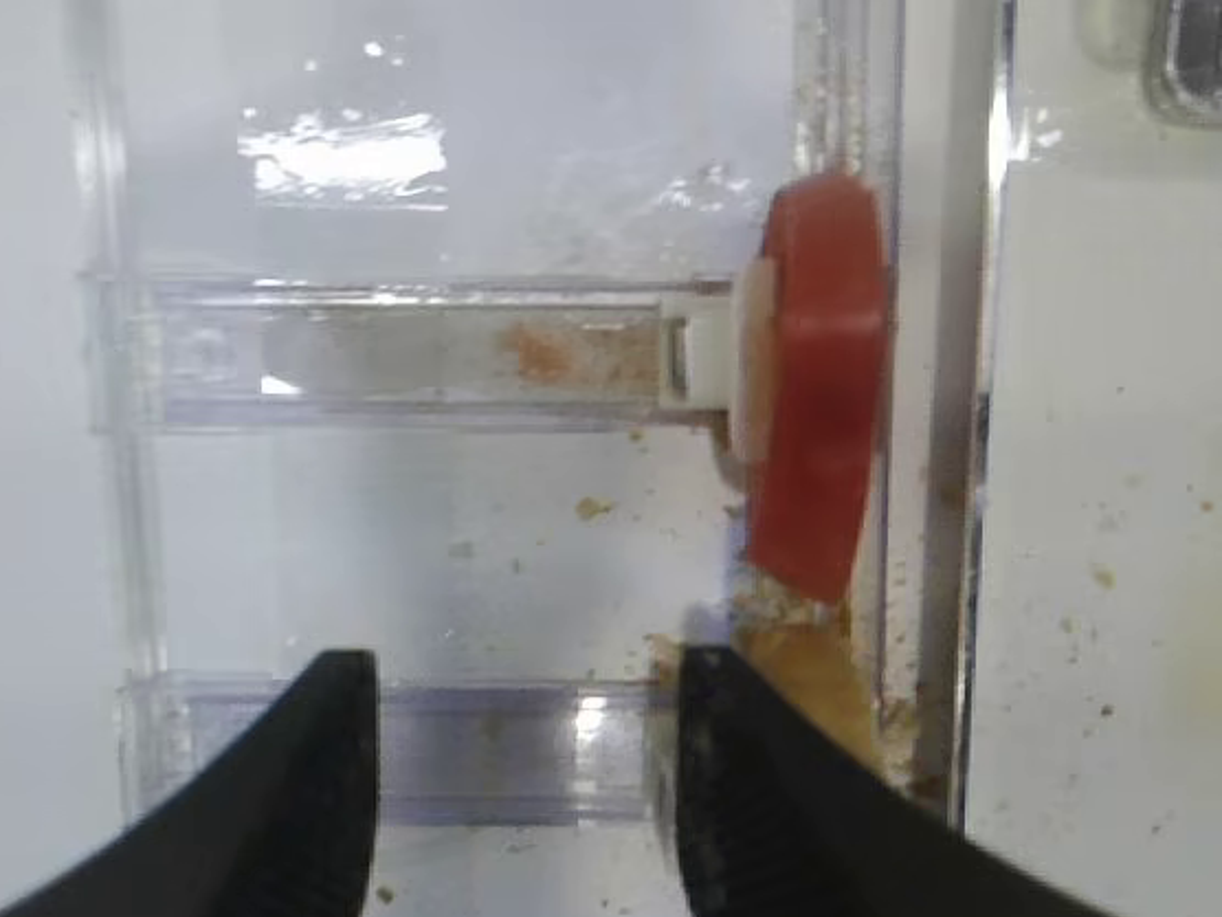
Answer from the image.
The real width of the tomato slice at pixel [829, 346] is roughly 2 centimeters.
